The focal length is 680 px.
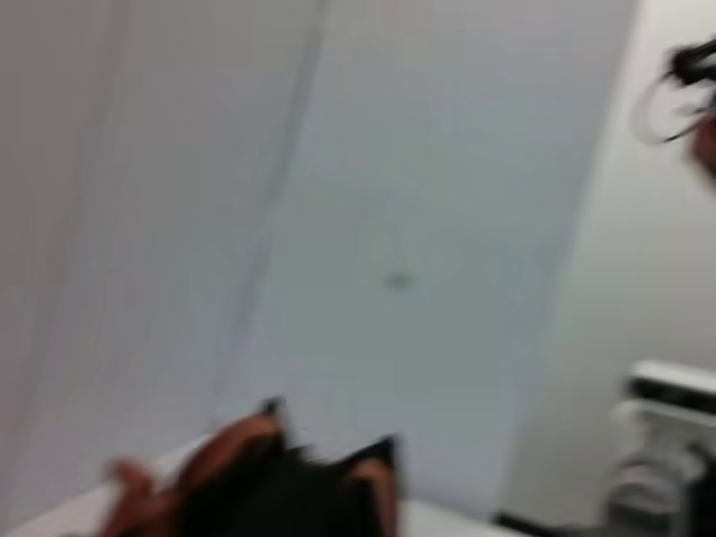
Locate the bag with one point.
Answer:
(279, 486)

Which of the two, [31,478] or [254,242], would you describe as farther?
[254,242]

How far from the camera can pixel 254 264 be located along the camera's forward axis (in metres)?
0.938

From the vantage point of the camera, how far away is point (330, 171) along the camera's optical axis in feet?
2.971

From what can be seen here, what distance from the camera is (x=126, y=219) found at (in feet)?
2.052

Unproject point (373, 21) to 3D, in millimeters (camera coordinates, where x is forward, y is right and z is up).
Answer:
(874, 29, 319)

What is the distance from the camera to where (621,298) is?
1672mm

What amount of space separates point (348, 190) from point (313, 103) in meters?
0.124

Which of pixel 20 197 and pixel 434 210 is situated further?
pixel 434 210

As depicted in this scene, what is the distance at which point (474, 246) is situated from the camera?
870mm

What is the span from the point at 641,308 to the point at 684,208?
0.851 feet

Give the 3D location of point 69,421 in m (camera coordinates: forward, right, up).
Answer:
(0.640, -0.261, -0.140)

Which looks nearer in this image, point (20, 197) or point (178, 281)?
point (20, 197)

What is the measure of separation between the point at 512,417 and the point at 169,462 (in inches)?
17.07

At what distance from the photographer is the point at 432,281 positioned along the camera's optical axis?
885mm

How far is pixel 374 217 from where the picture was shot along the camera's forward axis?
2.941ft

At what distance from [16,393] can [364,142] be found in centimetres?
51.5

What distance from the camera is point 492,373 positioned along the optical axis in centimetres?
87.9
